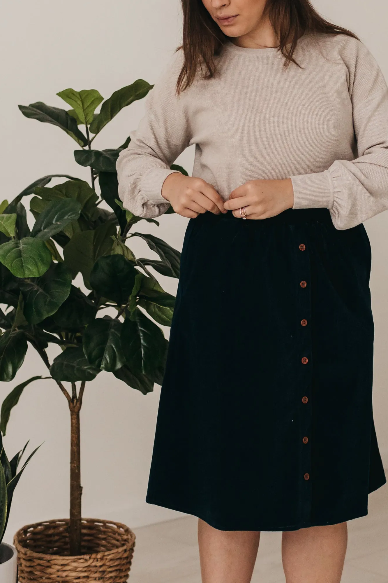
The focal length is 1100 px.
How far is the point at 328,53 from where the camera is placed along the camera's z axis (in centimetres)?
167

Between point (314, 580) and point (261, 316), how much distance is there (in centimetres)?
42

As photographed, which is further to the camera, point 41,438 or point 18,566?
point 41,438

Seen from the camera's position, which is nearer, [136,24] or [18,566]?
[18,566]

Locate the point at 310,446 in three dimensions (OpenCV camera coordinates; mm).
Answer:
(170, 223, 1634)

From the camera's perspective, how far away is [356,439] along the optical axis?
1674 millimetres

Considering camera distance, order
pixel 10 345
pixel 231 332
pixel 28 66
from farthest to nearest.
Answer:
pixel 28 66
pixel 10 345
pixel 231 332

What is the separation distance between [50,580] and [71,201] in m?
0.69

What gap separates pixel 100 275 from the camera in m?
1.90

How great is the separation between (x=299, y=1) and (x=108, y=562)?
105cm

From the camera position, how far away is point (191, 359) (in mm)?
1686

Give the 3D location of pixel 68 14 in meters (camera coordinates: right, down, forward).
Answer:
(-0.31, -0.69, 2.69)

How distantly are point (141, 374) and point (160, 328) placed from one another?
1.35ft

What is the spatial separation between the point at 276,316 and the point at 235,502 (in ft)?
0.91

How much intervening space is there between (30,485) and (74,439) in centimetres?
66

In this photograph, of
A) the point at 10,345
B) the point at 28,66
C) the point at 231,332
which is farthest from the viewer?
the point at 28,66

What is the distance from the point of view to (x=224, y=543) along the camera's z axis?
1.72 metres

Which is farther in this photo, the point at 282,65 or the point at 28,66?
the point at 28,66

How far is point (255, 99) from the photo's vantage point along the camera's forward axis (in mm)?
1660

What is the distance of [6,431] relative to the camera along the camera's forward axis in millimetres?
2686

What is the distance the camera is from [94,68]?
2.76 metres

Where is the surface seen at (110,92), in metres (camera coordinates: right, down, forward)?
(-0.21, -0.51, 2.79)

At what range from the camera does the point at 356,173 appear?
1.61 m
